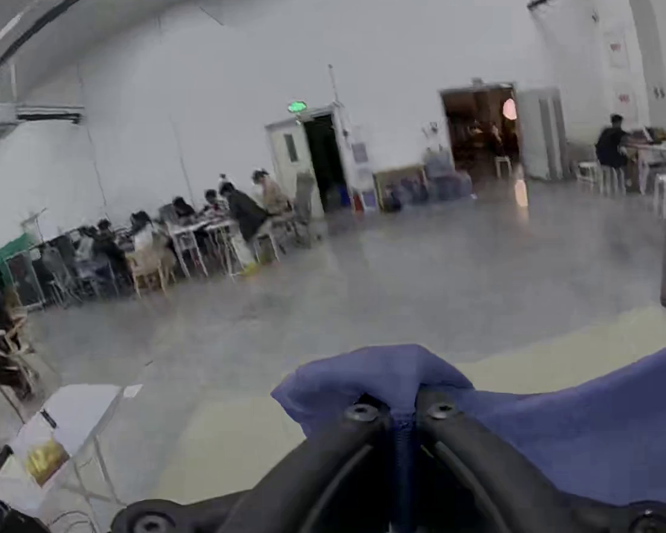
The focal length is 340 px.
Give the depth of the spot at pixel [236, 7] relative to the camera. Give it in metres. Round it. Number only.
5.6
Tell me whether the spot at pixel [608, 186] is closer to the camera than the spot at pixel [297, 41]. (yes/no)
yes
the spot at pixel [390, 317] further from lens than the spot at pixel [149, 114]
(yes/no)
no
